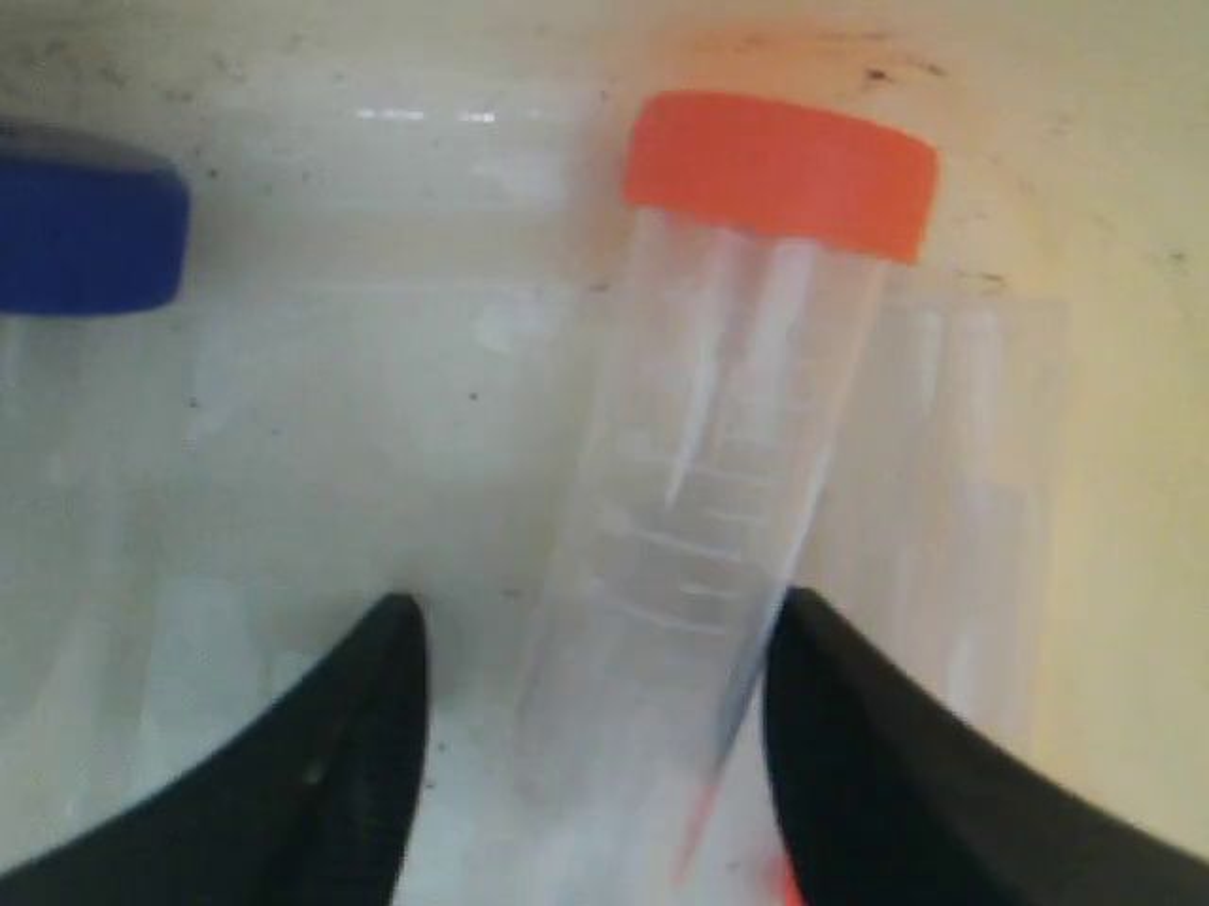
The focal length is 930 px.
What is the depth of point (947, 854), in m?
0.066
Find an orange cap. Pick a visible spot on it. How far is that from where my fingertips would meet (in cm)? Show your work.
Where the fingertips would meet: pixel (597, 660), depth ≈ 12.0 cm
Orange cap: pixel (779, 170), depth ≈ 9.9 cm
Forward = object depth - fingertip depth = 9.9 - 12.0 = -2.1 cm
Right of the fingertips ≈ 1.9 cm
Down from the fingertips ≈ -5.8 cm
Total distance = √(forward² + right² + down²) = √((-2.1)² + 1.9² + (-5.8)²) = 6.5 cm
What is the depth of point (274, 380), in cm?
11.3
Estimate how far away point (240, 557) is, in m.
0.118
